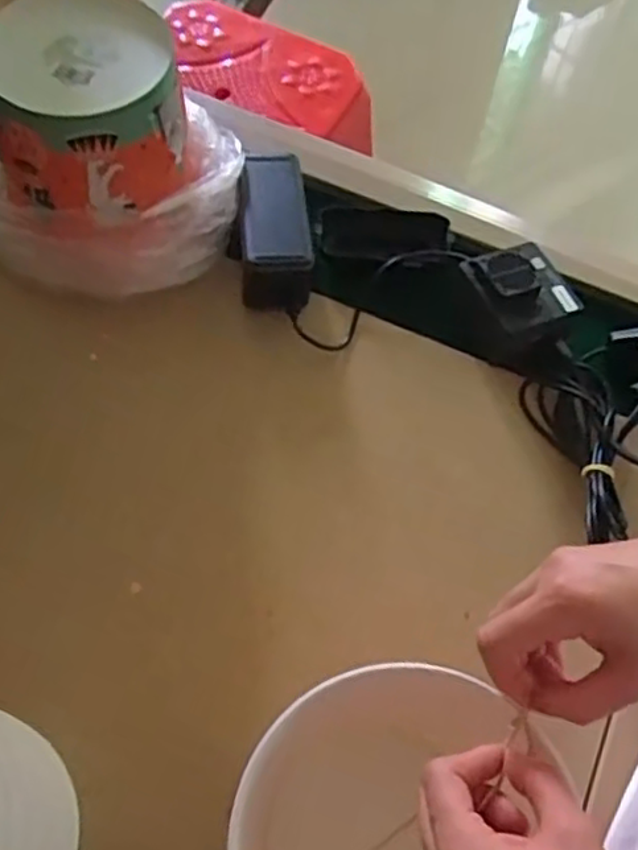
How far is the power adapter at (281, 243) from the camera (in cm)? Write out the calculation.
Opposite edges: (271, 156), (280, 310)
True size ≈ 12.4 cm
Size in the image = sqrt((280 - 271)^2 + (310 - 156)^2) = 154 px
Focal length ≈ 780 px
Distance from the camera = focal length * true size / size in the image = 780 * 12.4 / 154 = 62.8 cm
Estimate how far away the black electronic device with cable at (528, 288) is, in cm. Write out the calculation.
Opposite edges: (495, 251), (548, 328)
True size ≈ 7.2 cm
Size in the image = sqrt((548 - 495)^2 + (328 - 251)^2) = 93 px
Distance from the camera = focal length * true size / size in the image = 780 * 7.2 / 93 = 60.4 cm
